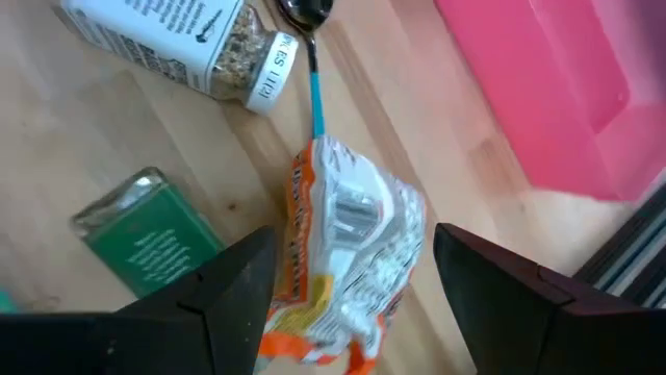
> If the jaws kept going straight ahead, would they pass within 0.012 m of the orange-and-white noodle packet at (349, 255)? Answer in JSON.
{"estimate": false}
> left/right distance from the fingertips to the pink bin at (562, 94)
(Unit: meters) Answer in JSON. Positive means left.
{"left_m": -0.142}
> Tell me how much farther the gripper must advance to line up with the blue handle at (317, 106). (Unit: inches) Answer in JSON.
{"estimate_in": 4.9}
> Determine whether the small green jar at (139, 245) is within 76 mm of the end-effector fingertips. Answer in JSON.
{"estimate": false}
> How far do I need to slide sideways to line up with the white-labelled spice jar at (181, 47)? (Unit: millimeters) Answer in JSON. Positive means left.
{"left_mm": 80}
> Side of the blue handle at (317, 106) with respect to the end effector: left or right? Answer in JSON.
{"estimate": "left"}
